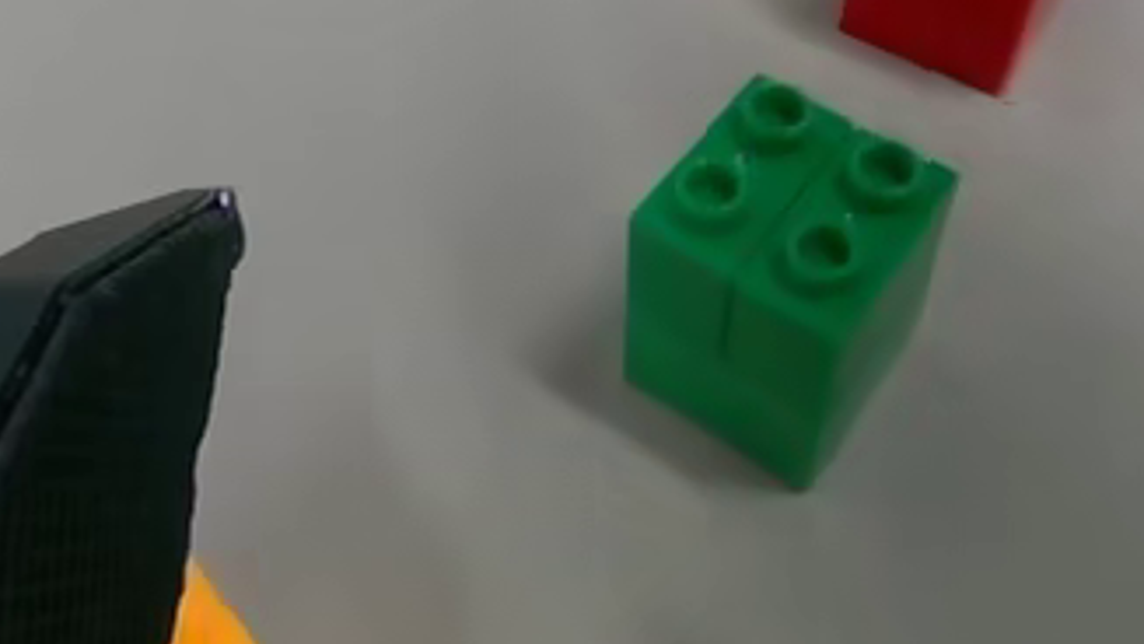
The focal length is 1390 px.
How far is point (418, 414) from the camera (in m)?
0.19
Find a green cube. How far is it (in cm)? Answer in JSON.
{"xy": [778, 253], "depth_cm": 16.6}
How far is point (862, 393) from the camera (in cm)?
18.4
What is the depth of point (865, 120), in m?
0.23
